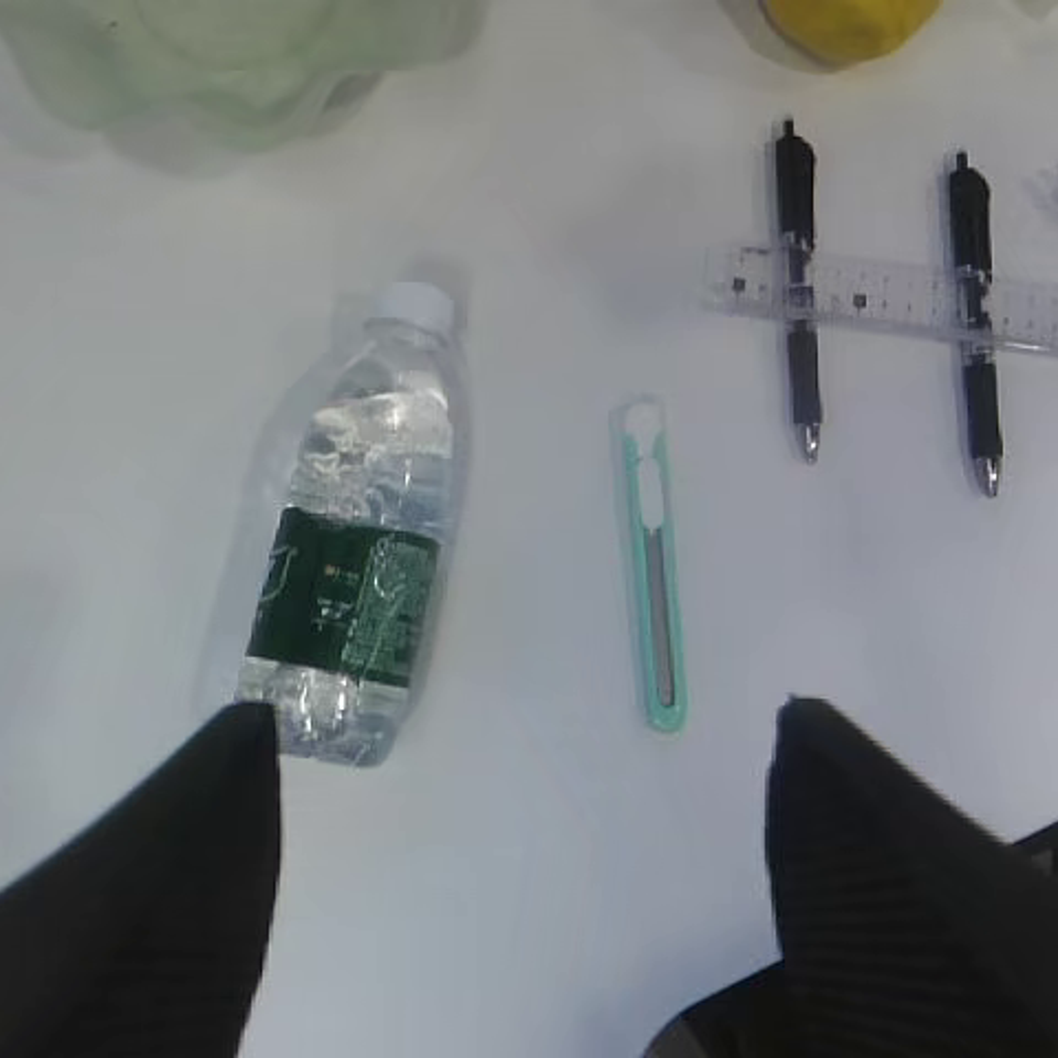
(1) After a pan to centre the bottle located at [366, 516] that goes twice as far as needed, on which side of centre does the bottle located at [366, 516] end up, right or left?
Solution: Right.
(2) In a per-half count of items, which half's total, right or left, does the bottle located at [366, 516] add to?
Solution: Left.
